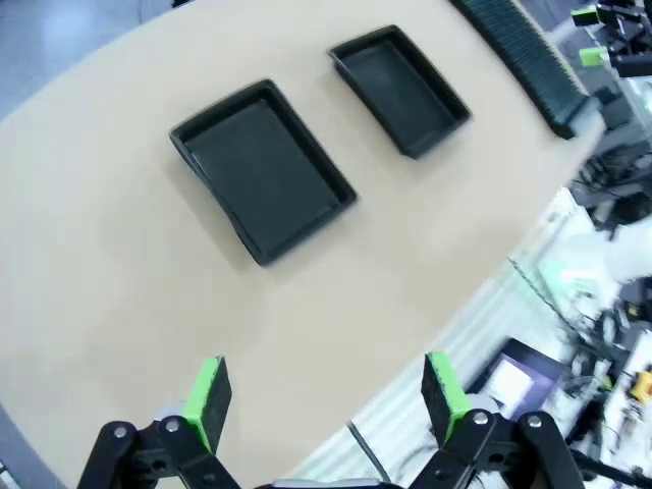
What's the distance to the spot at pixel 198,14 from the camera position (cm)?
42.4
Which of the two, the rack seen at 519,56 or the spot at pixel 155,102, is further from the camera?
rack seen at 519,56
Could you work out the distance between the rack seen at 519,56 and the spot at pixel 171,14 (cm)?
60.2
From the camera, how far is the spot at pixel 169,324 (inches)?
14.6
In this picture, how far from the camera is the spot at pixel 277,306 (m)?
0.408
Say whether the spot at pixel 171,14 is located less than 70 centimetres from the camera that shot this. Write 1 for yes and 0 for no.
1
